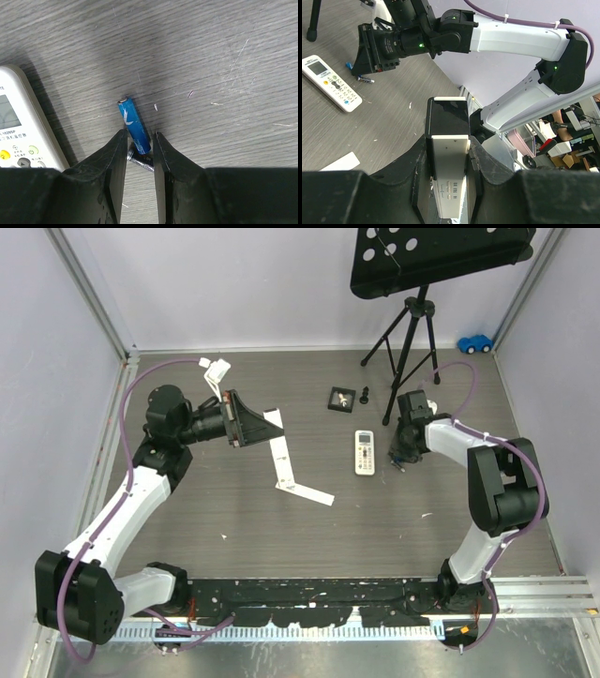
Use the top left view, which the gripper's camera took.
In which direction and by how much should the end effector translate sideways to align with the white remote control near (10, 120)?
8.7 cm to the left

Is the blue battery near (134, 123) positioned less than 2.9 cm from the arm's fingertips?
yep

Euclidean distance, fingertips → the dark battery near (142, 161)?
2.1 cm

